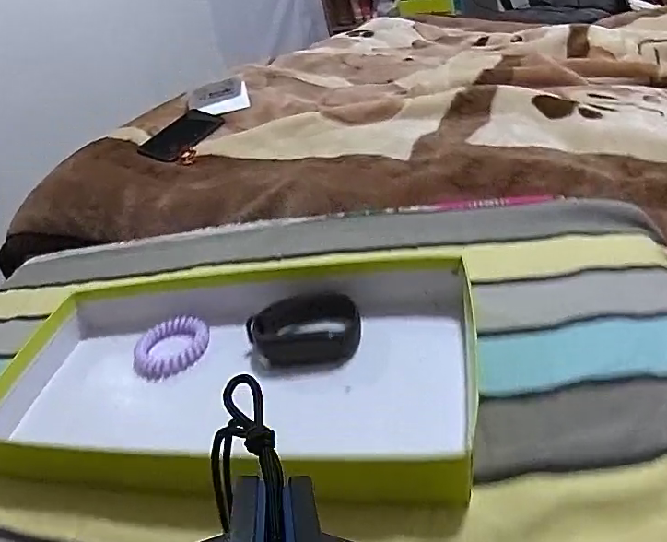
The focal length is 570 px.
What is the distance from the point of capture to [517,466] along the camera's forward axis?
0.749 feet

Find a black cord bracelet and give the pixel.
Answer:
(249, 434)

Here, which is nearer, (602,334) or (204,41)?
(602,334)

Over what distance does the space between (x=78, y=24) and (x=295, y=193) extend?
4.475 feet

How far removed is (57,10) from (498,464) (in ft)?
5.92

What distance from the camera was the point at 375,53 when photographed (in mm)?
1328

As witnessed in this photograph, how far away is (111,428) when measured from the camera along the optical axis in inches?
11.64

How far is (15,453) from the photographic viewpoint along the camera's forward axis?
254mm

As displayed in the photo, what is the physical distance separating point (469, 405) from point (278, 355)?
11.3 centimetres

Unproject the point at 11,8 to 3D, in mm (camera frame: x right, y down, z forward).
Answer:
(-914, -823, 1363)

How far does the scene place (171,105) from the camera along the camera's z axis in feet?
3.54

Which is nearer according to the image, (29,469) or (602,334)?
(29,469)

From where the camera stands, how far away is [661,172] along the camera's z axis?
59.0cm

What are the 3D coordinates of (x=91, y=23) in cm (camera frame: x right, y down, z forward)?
(-74.7, -83.0, 159.8)

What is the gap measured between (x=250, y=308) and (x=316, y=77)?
2.888 feet

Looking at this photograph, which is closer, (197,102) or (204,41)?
(197,102)

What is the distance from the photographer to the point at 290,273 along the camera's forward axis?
35.3cm

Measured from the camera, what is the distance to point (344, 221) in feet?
1.49
